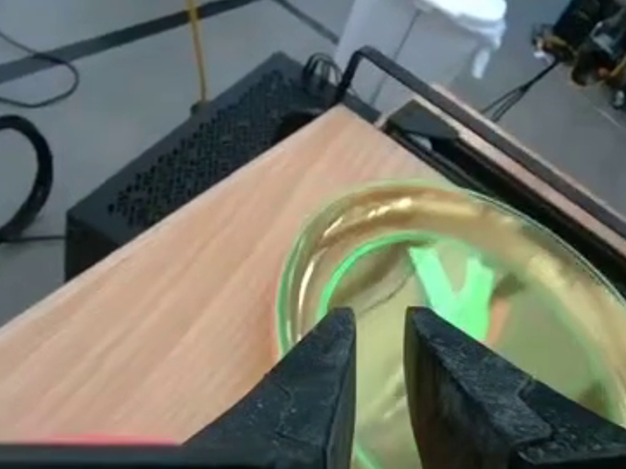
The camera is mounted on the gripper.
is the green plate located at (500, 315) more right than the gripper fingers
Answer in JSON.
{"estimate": true}
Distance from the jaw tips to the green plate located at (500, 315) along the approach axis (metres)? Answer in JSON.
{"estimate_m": 0.095}
